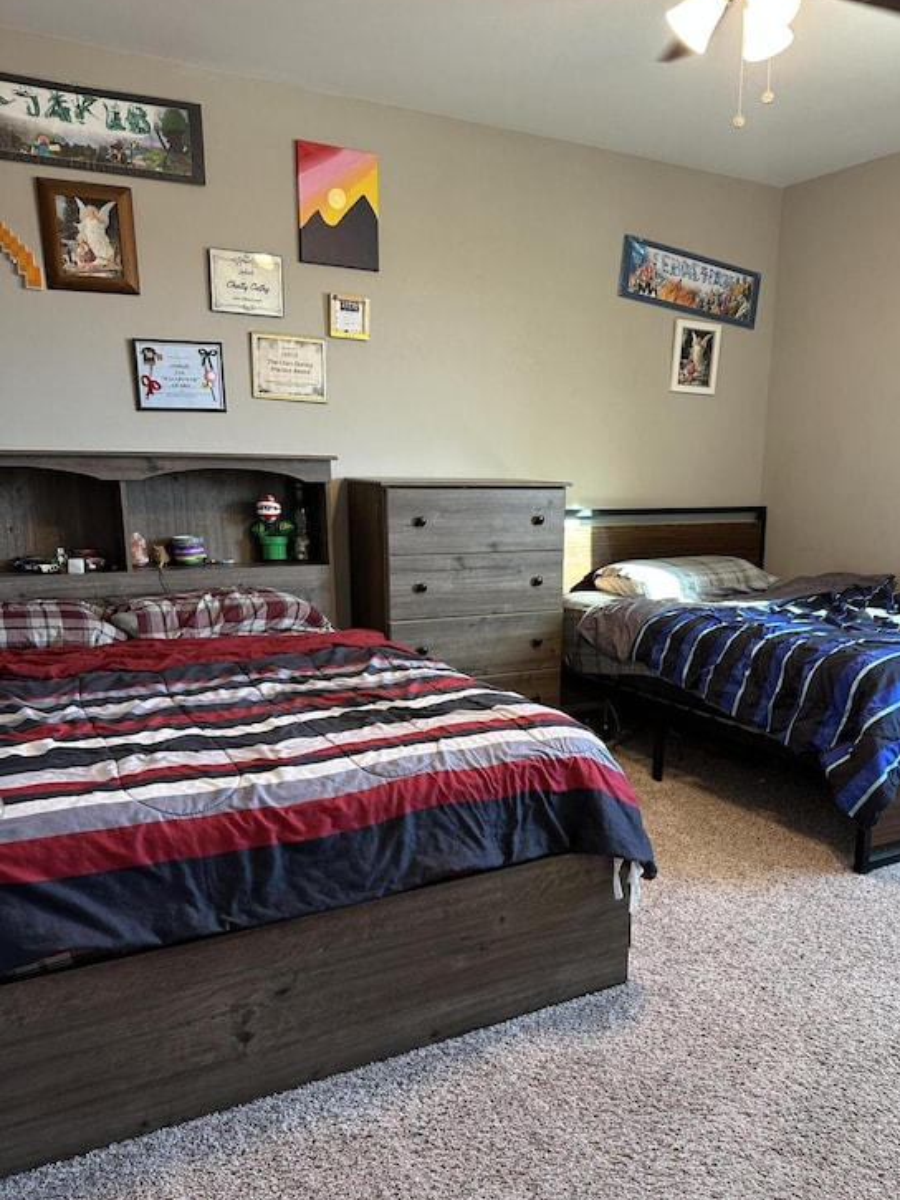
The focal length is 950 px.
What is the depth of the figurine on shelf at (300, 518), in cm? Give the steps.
Opposite edges: (298, 483), (301, 562)
Physical size ≈ 33.2 cm
Size in the image = √((301 − 298)² + (562 − 483)²) = 79 px
Depth = focal length × physical size / size in the image = 950 × 33.2 / 79 = 399.2 cm
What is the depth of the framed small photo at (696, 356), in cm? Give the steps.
Opposite edges: (698, 321), (691, 394)
Physical size ≈ 38.0 cm
Size in the image = √((698 − 691)² + (394 − 321)²) = 73 px
Depth = focal length × physical size / size in the image = 950 × 38.0 / 73 = 494.5 cm
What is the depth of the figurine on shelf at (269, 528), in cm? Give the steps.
Opposite edges: (275, 497), (266, 562)
Physical size ≈ 27.4 cm
Size in the image = √((275 − 266)² + (562 − 497)²) = 66 px
Depth = focal length × physical size / size in the image = 950 × 27.4 / 66 = 394.4 cm
